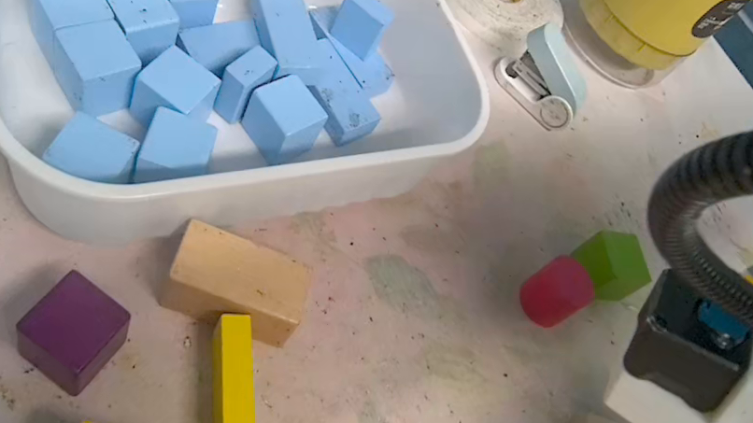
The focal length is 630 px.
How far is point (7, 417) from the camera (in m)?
0.239
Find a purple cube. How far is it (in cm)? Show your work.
Position in the image: (72, 330)
Edges: (37, 303), (109, 361)
Apparent size = sqrt((109 - 37)**2 + (361 - 303)**2) = 92 px
Physical size ~ 3.3 cm
Distance from the camera = focal length * physical size / apparent size = 630 * 3.3 / 92 = 22.6 cm
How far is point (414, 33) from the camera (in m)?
0.390
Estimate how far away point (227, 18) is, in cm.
38.2
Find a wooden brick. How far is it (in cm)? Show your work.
Position in the image: (228, 274)
Edges: (173, 260), (305, 307)
Apparent size = sqrt((305 - 173)**2 + (307 - 260)**2) = 140 px
Physical size ~ 6.0 cm
Distance from the camera = focal length * physical size / apparent size = 630 * 6.0 / 140 = 27.0 cm
